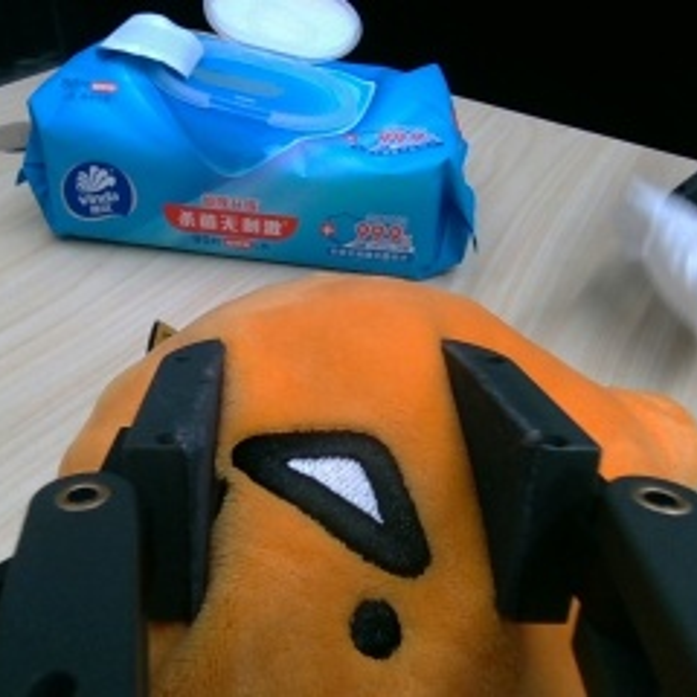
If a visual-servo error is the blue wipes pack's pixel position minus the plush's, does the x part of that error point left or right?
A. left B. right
A
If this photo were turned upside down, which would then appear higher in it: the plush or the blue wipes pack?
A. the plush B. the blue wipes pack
A
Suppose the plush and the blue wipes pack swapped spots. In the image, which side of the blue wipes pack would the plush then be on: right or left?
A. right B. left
B
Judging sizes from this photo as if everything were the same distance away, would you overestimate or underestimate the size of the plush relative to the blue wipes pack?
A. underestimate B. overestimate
B
